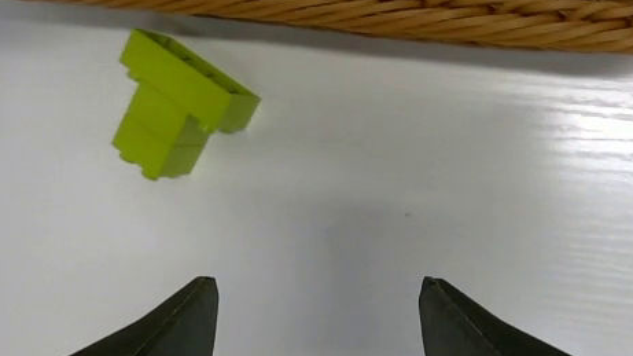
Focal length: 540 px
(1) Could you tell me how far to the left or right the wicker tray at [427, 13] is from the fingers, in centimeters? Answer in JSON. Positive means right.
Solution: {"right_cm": 3.8}
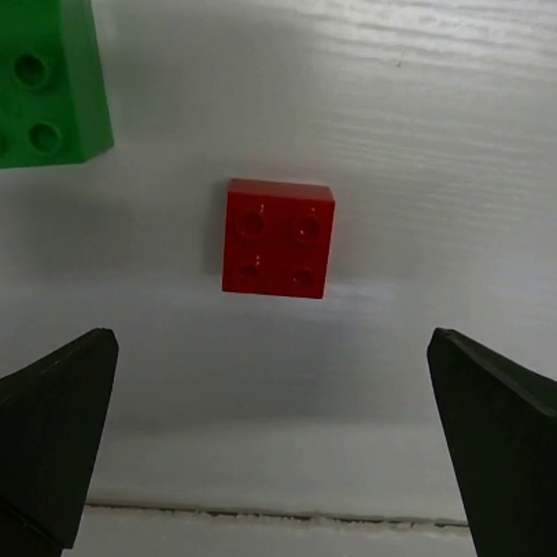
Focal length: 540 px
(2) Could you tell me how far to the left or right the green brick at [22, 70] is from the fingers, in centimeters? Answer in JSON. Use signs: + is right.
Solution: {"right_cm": -6.0}
